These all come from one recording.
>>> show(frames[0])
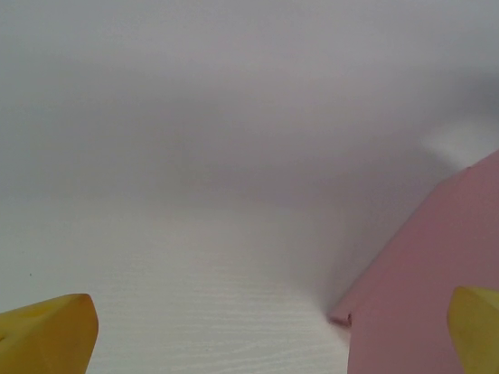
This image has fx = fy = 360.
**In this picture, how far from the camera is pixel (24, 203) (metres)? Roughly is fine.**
approximately 0.23 m

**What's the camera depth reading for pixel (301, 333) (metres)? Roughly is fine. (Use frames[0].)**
approximately 0.24 m

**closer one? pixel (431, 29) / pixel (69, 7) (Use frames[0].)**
pixel (69, 7)

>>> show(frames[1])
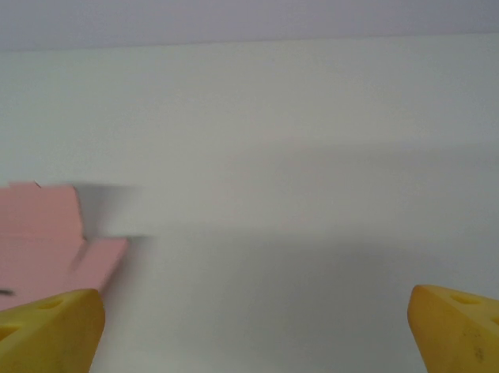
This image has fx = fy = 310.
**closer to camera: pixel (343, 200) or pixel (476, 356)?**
pixel (476, 356)

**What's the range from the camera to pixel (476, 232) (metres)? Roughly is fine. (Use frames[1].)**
approximately 0.21 m

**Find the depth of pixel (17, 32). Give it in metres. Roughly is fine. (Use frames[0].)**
approximately 0.26 m

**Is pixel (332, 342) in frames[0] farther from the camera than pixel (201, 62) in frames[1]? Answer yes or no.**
no

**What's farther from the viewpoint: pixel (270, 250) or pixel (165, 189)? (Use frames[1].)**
pixel (165, 189)

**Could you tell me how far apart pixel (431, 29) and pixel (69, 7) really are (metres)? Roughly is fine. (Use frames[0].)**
approximately 0.33 m

